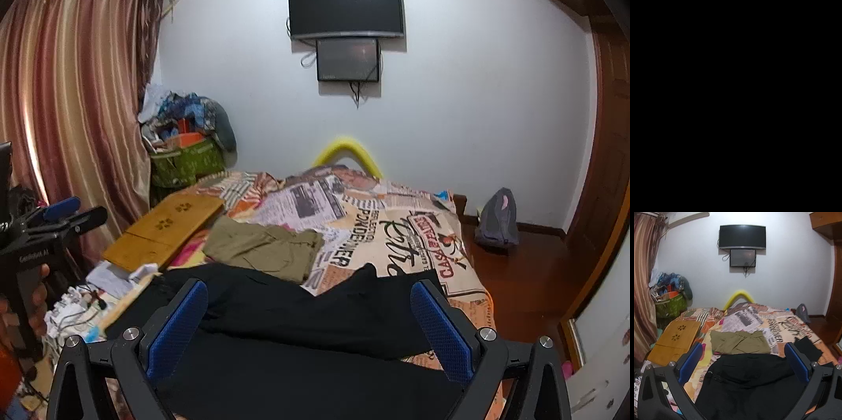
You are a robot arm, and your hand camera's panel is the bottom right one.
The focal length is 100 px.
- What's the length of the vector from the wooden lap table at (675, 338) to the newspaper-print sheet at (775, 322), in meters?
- 0.787 m
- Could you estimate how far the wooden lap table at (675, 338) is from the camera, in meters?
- 0.633 m
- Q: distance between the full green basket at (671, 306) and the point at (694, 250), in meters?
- 0.990 m
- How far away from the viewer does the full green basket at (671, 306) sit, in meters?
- 1.233 m
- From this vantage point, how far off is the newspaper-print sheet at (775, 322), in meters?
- 0.734 m
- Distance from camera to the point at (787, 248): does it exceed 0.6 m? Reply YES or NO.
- YES
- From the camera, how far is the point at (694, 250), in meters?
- 1.260 m
